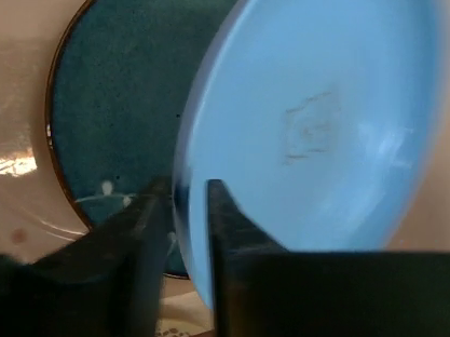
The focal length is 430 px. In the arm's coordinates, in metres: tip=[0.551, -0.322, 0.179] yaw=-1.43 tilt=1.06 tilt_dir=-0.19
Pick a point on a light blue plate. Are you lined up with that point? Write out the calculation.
Light blue plate: pixel (312, 109)
Where the gripper would land, going straight down: (187, 187)
Error right in the image ≈ 0.083 m
Error up in the image ≈ 0.037 m
Image right, in the arm's axes = (cos(yaw), sin(yaw)) = (cos(-1.43), sin(-1.43)) = (0.140, -0.990)
Image up, in the arm's axes = (-sin(yaw), cos(yaw)) = (0.990, 0.140)
Move = error right × image right + error up × image up = 0.083 × (0.140, -0.990) + 0.037 × (0.990, 0.140) = (0.048, -0.077) m
Goal = tip + move = (0.551, -0.322) + (0.048, -0.077) = (0.599, -0.399) m
Length of the move = √(0.048² + (-0.077)²) = 0.091 m
Lined up (within 0.02 m)? 0.091 ≥ 0.02, so no
